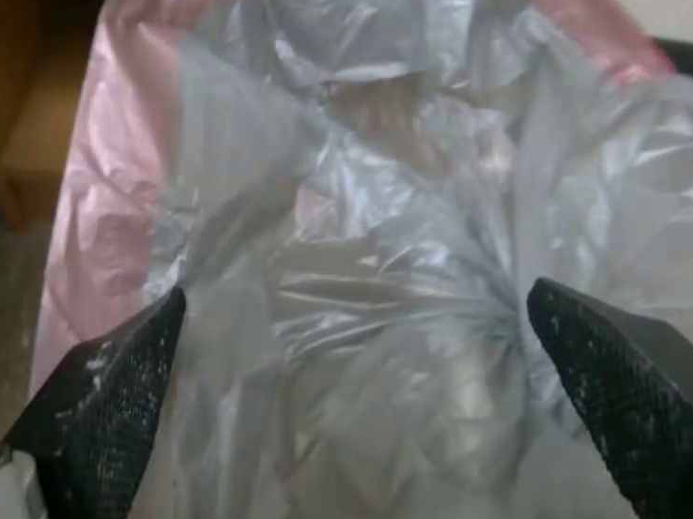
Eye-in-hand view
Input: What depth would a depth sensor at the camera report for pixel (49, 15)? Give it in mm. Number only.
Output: 448
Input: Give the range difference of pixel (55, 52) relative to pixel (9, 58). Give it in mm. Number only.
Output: 67
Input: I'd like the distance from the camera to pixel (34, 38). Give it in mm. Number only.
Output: 418
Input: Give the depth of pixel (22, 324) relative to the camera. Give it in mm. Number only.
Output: 411
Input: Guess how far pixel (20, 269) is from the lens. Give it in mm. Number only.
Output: 432
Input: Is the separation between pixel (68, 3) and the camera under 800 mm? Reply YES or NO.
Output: YES
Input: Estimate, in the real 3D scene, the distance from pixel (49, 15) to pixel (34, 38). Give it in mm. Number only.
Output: 42
